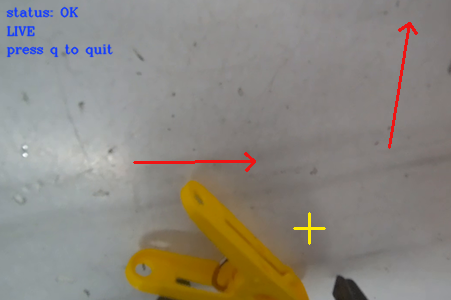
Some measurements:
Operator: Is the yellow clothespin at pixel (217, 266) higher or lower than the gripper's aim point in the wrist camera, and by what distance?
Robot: That's 1.4 centimetres up, gripper frame.
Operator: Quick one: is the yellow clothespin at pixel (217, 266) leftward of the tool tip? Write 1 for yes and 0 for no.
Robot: 1
